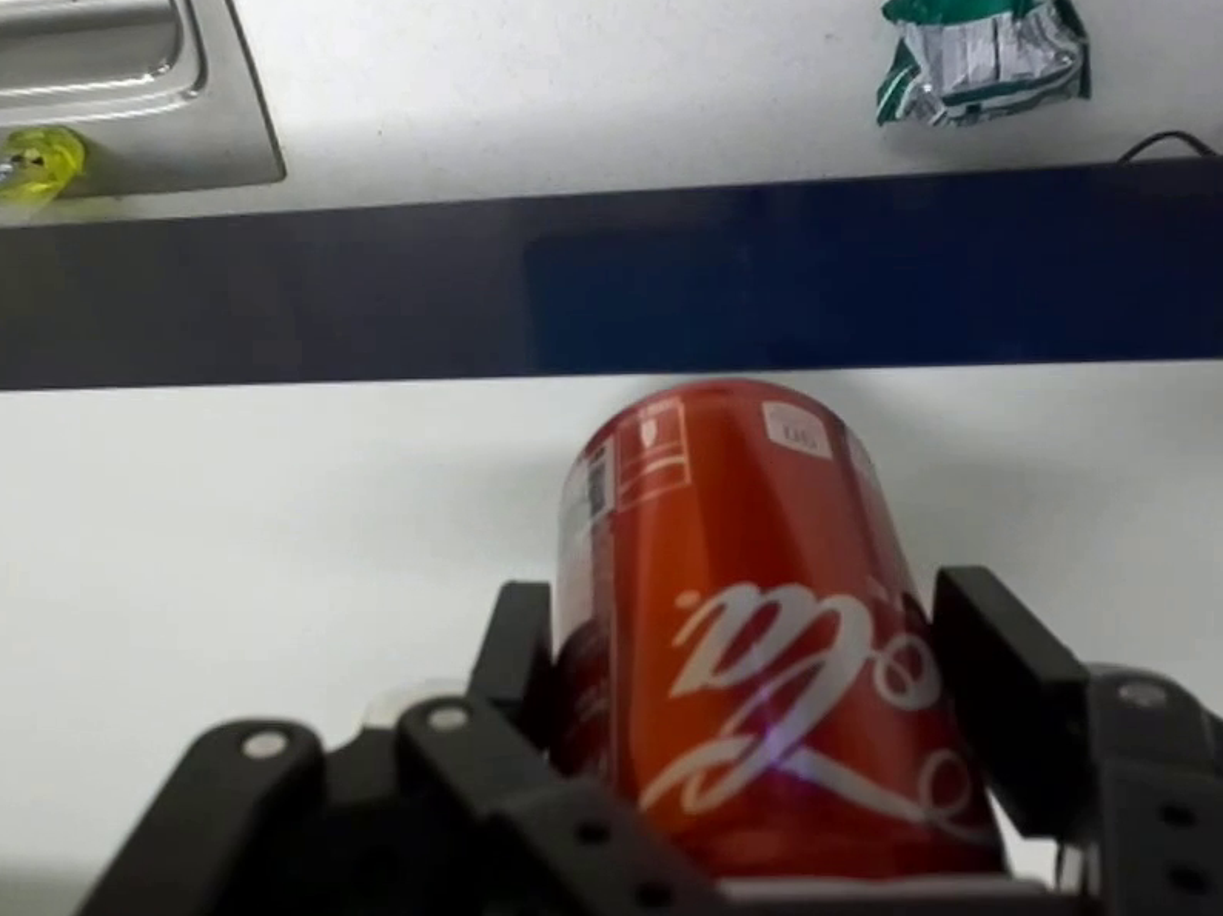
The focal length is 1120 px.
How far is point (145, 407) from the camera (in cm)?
25.0
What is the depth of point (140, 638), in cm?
31.5
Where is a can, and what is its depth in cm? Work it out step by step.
Location: (740, 496)
Endpoints: (564, 721), (917, 602)
Size in the image = √((917 - 564)² + (721 - 602)²) = 373 px
Real size ≈ 5.0 cm
Distance from the camera = focal length × real size / size in the image = 1120 × 5.0 / 373 = 15.0 cm
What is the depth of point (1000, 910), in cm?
9.2
